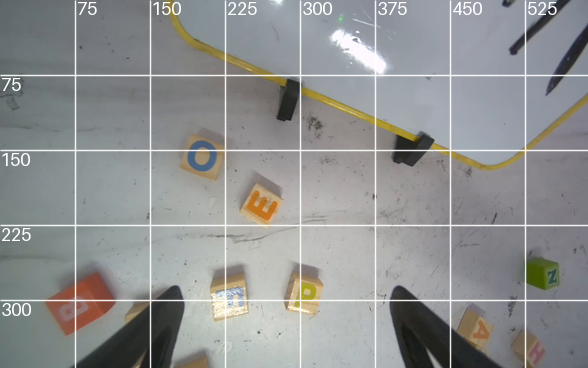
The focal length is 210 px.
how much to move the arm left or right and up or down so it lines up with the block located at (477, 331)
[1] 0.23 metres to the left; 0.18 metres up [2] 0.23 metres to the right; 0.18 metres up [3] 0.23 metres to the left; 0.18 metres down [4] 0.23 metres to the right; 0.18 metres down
[4] 0.23 metres to the right; 0.18 metres down
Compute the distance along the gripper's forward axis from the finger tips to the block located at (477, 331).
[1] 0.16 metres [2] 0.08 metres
[2] 0.08 metres
